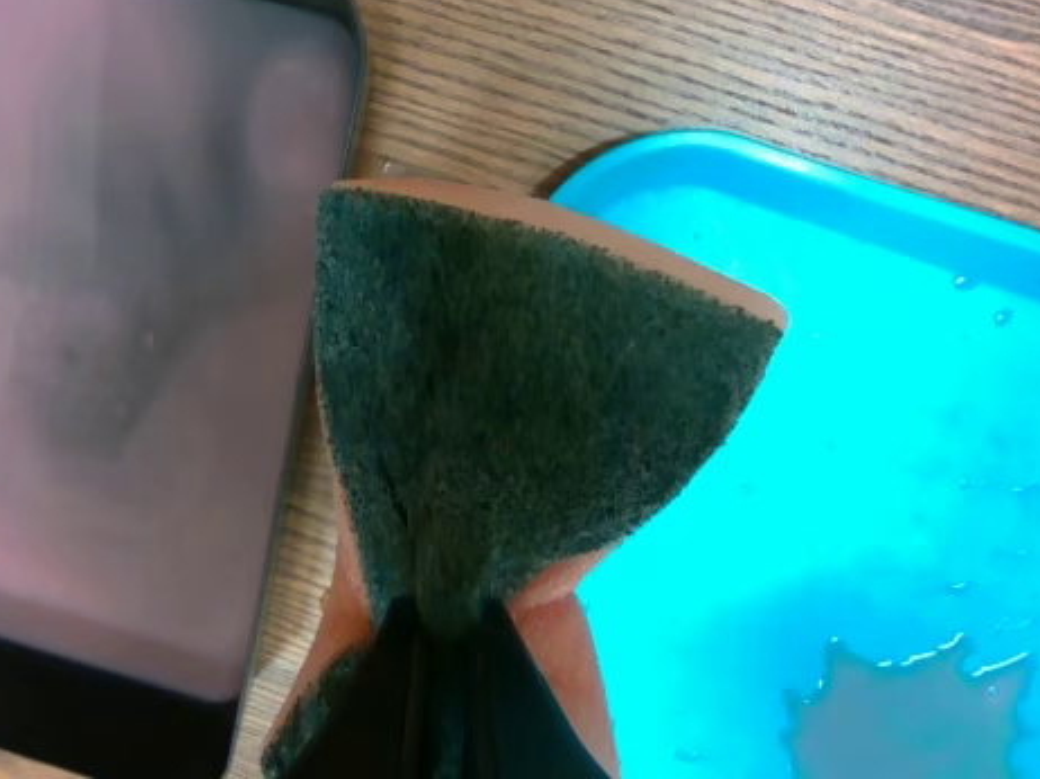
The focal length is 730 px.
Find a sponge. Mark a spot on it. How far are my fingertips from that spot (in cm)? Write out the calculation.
Where the fingertips would meet: at (437, 634), depth ≈ 9.5 cm
Sponge: at (543, 354), depth ≈ 8.9 cm
Forward = object depth - fingertip depth = 8.9 - 9.5 = -0.6 cm
Right of the fingertips ≈ 1.3 cm
Down from the fingertips ≈ -3.6 cm
Total distance = sqrt(forward^2 + right^2 + down^2) = sqrt((-0.6)^2 + 1.3^2 + (-3.6)^2) = 3.9 cm
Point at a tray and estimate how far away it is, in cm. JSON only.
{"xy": [919, 509], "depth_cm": 23.0}
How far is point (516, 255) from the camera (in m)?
0.088
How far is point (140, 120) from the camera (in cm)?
23.1
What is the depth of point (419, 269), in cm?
8.8
